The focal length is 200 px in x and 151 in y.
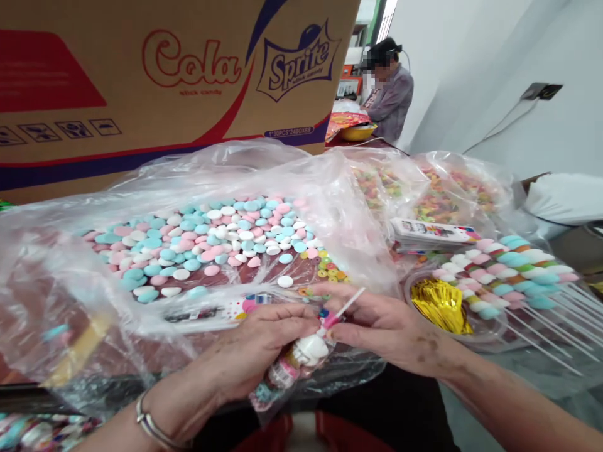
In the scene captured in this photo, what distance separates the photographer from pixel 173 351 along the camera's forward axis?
9.08 inches

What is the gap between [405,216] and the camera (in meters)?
0.413

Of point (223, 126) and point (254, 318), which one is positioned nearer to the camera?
point (254, 318)

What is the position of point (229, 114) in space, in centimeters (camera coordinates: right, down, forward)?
(-14.3, -29.2, 38.3)

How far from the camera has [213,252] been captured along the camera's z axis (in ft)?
1.139

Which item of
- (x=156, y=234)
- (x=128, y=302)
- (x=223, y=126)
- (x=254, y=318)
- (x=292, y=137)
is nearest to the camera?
(x=254, y=318)

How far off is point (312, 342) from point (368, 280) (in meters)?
0.133

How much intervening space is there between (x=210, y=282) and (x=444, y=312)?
0.364 metres

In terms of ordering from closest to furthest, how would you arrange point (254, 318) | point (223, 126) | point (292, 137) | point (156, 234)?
point (254, 318) < point (156, 234) < point (223, 126) < point (292, 137)

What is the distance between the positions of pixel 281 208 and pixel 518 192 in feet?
1.588

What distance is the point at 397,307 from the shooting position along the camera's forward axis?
0.183 metres

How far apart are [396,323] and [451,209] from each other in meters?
0.430

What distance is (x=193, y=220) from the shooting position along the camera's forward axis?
34.8 centimetres

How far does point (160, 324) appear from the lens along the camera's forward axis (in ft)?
0.830

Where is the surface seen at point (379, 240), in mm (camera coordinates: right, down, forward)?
(102, 25, 264)

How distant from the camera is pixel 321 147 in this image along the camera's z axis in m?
0.568

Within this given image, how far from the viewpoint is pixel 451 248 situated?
38.8 centimetres

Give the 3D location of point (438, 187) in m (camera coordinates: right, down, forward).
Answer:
(0.341, -0.128, 0.504)

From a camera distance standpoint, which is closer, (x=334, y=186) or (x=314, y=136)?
(x=334, y=186)

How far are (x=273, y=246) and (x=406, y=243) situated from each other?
244 millimetres

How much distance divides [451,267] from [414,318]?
241 mm

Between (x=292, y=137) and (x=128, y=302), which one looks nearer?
(x=128, y=302)

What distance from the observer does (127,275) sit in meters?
0.297
